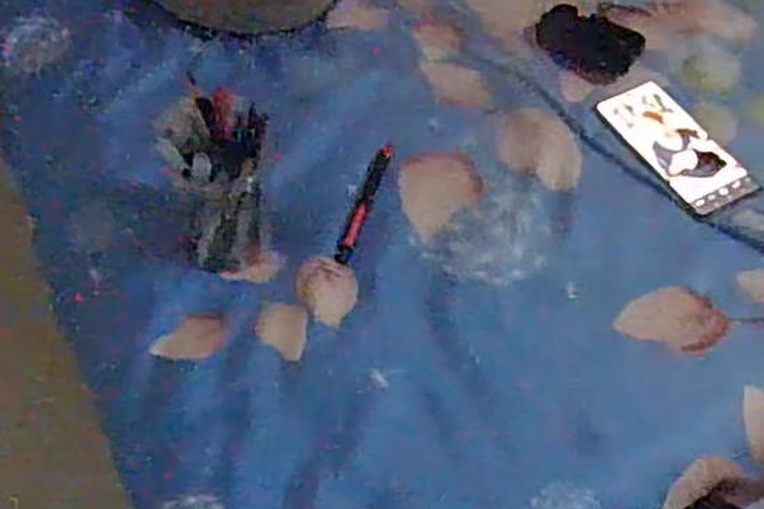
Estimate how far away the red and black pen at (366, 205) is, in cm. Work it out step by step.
Opposite edges: (386, 145), (338, 264)
Physical size across the view ≈ 11.7 cm
Size in the image = √((386 - 338)² + (264 - 145)²) = 128 px
Focal length ≈ 800 px
Distance = focal length · physical size / size in the image = 800 · 11.7 / 128 = 73.1 cm
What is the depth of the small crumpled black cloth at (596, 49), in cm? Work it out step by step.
Opposite edges: (537, 20), (633, 65)
Physical size across the view ≈ 11.4 cm
Size in the image = √((633 - 537)² + (65 - 20)²) = 106 px
Distance = focal length · physical size / size in the image = 800 · 11.4 / 106 = 86.0 cm
